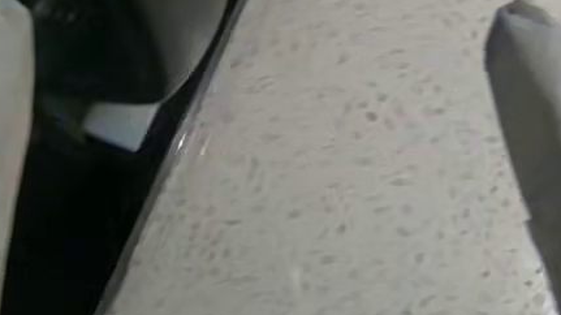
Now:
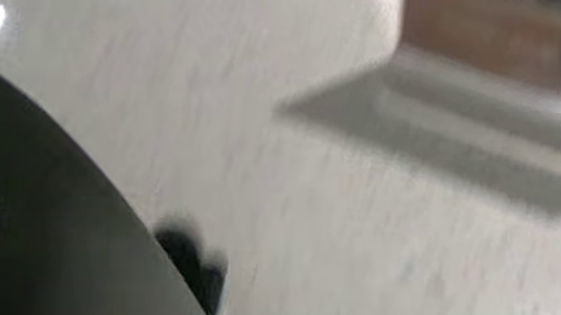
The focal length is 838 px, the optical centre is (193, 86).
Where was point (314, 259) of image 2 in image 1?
out of view
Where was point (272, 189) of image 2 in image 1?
out of view
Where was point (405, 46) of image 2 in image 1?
out of view
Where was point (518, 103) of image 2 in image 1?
out of view
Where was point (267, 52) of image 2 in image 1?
out of view
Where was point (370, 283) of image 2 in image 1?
out of view
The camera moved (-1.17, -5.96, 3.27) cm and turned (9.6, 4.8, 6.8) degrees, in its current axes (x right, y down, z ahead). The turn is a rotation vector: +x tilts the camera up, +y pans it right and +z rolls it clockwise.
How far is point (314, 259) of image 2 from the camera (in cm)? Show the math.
Match in image 1: out of view, so can't triangulate
Depth by eye ≈ 27.0 cm
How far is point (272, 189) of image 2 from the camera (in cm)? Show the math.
Match in image 1: out of view, so can't triangulate
Depth by eye ≈ 28.7 cm
